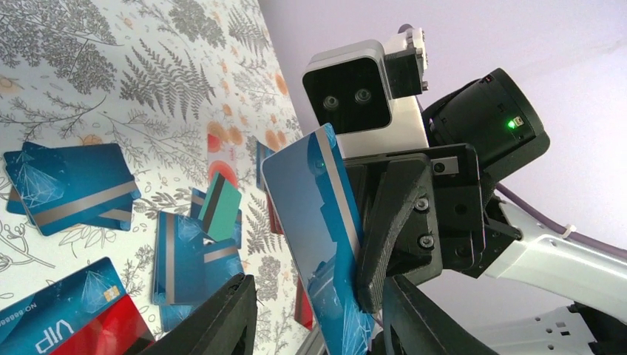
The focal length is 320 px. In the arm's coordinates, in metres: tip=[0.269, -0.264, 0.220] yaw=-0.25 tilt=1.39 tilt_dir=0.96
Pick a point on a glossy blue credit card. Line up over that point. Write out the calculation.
Glossy blue credit card: at (40, 322)
Going straight down, the gripper lands at: (314, 293)
Gap right in the picture ≈ 0.019 m (measured parallel to the ground, though from here the point appears left of the landing spot)
Gap up in the picture ≈ 0.028 m (measured parallel to the ground, though from here the point appears below the landing spot)
Picture right, in the arm's axes = (cos(yaw), sin(yaw)) = (cos(-0.25), sin(-0.25)) = (0.969, -0.247)
Picture up, in the arm's axes = (-sin(yaw), cos(yaw)) = (0.247, 0.969)
Move = gap right · picture right + gap up · picture up = 0.019 · (0.969, -0.247) + 0.028 · (0.247, 0.969) = (0.025, 0.022) m
Goal = tip + move = (0.269, -0.264) + (0.025, 0.022) = (0.294, -0.242) m
Distance to move = √(0.025² + 0.022²) = 0.033 m
Already lined up (within 0.02 m)? 0.033 ≥ 0.02, so no
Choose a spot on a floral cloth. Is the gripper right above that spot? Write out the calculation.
Floral cloth: at (146, 74)
Going straight down, the gripper lands at: (314, 293)
Gap right in the picture ≈ -0.012 m
Gap up in the picture ≈ 0.278 m
Picture right, in the arm's axes = (cos(yaw), sin(yaw)) = (cos(-0.25), sin(-0.25)) = (0.969, -0.247)
Picture up, in the arm's axes = (-sin(yaw), cos(yaw)) = (0.247, 0.969)
Move = gap right · picture right + gap up · picture up = -0.012 · (0.969, -0.247) + 0.278 · (0.247, 0.969) = (0.057, 0.272) m
Goal = tip + move = (0.269, -0.264) + (0.057, 0.272) = (0.326, 0.008) m
Distance to move = √(0.057² + 0.272²) = 0.278 m
Lined up (within 0.02 m)? 0.278 ≥ 0.02, so no
